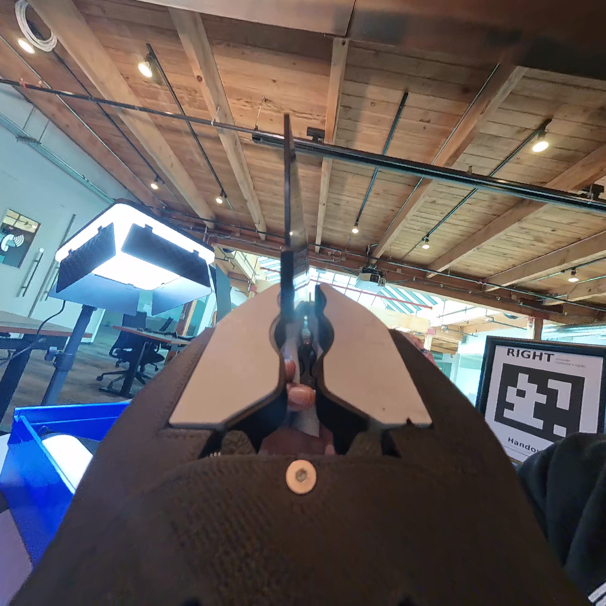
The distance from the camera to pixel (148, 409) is 0.07 meters.
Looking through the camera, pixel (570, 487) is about 0.28 meters away.
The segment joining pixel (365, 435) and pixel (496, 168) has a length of 3.73 meters.
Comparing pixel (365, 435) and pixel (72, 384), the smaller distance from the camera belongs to pixel (365, 435).
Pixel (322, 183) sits 3.36 meters from the camera.
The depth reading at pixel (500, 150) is 2.56 meters.
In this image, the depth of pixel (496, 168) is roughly 2.77 meters.
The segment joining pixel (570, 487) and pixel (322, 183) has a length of 3.55 meters.
